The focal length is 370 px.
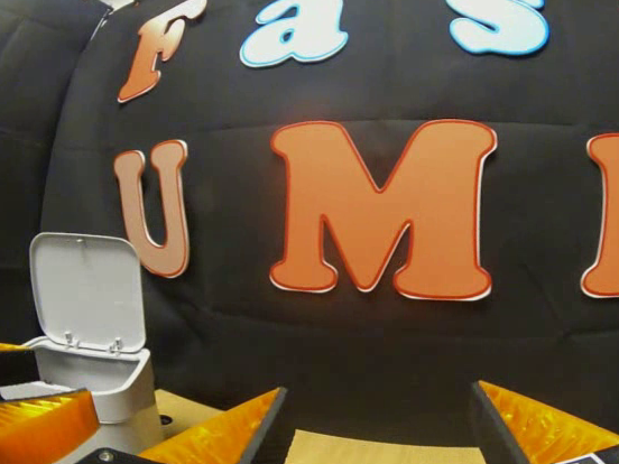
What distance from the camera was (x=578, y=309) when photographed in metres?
0.425

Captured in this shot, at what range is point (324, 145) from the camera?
1.841ft

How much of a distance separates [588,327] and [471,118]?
0.427 m

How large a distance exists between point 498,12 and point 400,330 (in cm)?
65.0

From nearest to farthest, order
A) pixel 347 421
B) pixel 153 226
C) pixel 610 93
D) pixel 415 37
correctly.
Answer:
pixel 610 93 → pixel 415 37 → pixel 347 421 → pixel 153 226

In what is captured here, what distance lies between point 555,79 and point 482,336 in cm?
49.0

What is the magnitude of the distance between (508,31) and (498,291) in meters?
0.497

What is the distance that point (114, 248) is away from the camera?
488 mm

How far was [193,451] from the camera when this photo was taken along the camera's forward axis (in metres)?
0.094

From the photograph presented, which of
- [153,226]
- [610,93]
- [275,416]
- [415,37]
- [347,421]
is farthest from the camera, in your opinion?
[153,226]

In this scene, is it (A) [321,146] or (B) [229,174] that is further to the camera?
(B) [229,174]

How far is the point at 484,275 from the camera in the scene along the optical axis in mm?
478

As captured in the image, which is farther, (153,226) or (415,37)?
(153,226)

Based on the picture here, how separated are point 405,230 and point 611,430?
0.634 metres

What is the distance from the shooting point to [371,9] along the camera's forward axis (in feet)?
1.790

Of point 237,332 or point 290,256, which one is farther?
point 237,332

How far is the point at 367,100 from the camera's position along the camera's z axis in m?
0.543

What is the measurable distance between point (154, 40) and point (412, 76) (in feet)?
2.390

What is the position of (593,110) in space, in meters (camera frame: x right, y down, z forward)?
(0.434, -0.221, 0.397)

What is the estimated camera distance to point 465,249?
1.592ft

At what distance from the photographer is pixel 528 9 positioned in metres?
0.426

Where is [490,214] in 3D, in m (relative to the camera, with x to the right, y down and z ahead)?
(0.262, -0.029, 0.471)

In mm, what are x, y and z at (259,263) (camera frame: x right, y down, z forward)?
(-89, 64, 628)
